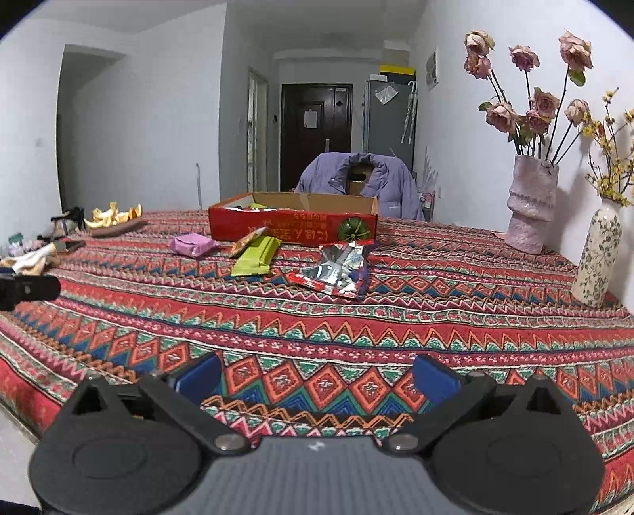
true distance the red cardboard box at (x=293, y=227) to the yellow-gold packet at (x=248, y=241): 90 mm.
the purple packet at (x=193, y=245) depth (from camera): 479 mm.
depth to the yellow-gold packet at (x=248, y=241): 480 mm.
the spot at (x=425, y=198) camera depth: 2043 mm.
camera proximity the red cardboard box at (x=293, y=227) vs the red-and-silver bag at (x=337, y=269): The red-and-silver bag.
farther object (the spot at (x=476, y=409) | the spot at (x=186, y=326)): The spot at (x=186, y=326).
